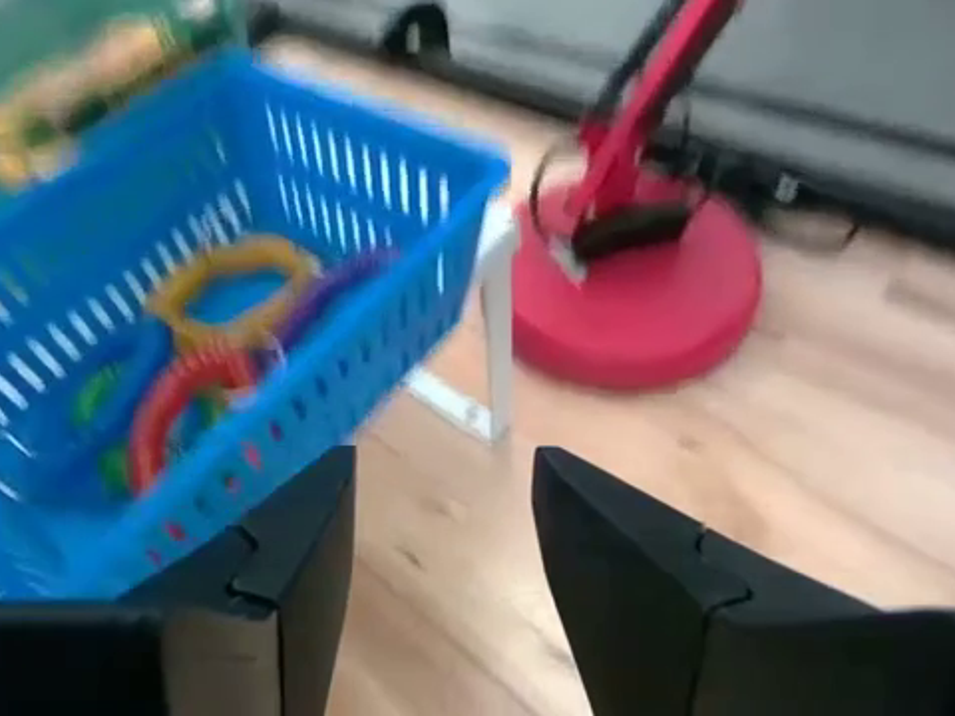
1. Approach-axis distance from fingertips to the blue bin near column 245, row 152, please.
14.9 centimeters
2. Should the arm shift up or down, in the image from its camera, to be aimed at the blue bin?
up
3. I'm aiming for the blue bin: left or right from here?
left
